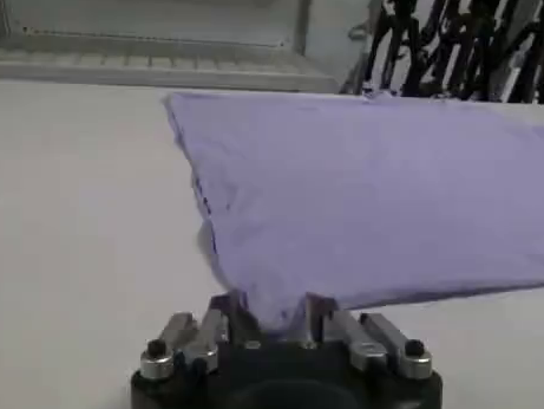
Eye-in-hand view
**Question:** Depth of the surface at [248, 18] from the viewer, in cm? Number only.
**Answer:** 126.5

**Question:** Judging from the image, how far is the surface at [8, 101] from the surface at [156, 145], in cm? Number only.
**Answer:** 20.1

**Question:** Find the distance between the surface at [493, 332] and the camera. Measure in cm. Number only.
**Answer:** 22.7

